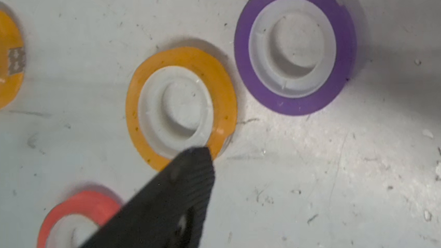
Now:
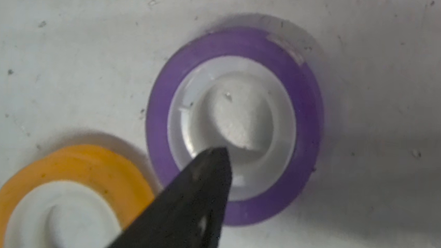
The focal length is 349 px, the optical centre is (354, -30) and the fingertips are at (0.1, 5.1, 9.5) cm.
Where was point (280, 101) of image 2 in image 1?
[325, 31]
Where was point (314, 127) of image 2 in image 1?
[349, 50]
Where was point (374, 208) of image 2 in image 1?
[386, 100]
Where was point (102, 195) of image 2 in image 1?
[199, 77]
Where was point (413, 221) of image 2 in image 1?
[415, 112]
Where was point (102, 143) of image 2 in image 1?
[198, 46]
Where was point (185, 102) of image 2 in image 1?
[260, 29]
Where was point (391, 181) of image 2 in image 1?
[399, 84]
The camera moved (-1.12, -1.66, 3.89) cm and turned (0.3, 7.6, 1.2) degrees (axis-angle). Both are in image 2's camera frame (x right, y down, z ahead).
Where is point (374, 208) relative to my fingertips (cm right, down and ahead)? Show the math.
Same point in image 1: (386, 100)
Lens distortion: small
With the camera's turn undone = (386, 100) rotated by (-0.3, -7.6, -1.2) degrees = (342, 101)
Disparity in y = 101 - 208 = -107 px
Pixels from centre = 101 - (-30) = 131 px
Depth = (focal length × move down - pixels from centre × move ahead) / disparity = (349 × (-1.66) - 131 × 3.89) / (-107) = (-579.34 - 509.59) / (-107) = -1088.93 / (-107) = 10.2 cm
Right of the camera ≈ 0.6 cm
Down from the camera ≈ 6.5 cm
Offset = (right, down, depth) - fingertips = (0.6, 6.5, 10.2) - (0.1, 5.1, 9.5) = (0.5, 1.4, 0.7) cm
Would the fingertips close on that exact spot? maybe
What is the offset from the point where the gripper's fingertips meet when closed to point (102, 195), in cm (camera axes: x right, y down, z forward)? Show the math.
Same point in image 1: (199, 77)
Lens distortion: small
With the camera's turn undone = (199, 77) rotated by (-0.3, -7.6, -1.2) degrees = (142, 91)
Disparity in y = 91 - 195 = -104 px
Pixels from centre = 91 - (-30) = 121 px
Depth = (focal length × move down - pixels from centre × move ahead) / disparity = (349 × (-1.66) - 121 × 3.89) / (-104) = (-579.34 - 470.69) / (-104) = -1050.03 / (-104) = 10.1 cm
Right of the camera ≈ -7.3 cm
Down from the camera ≈ 6.1 cm
Offset = (right, down, depth) - fingertips = (-7.3, 6.1, 10.1) - (0.1, 5.1, 9.5) = (-7.4, 1.0, 0.6) cm
Would the fingertips close on that exact spot? no
